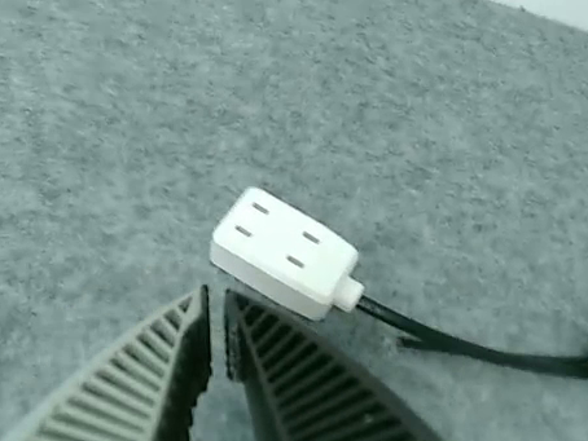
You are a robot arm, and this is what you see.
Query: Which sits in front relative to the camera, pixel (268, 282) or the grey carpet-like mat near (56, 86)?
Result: Pixel (268, 282)
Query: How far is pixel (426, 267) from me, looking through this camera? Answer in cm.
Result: Around 24.9 cm
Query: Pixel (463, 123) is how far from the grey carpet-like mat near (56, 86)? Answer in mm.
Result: Around 201 mm
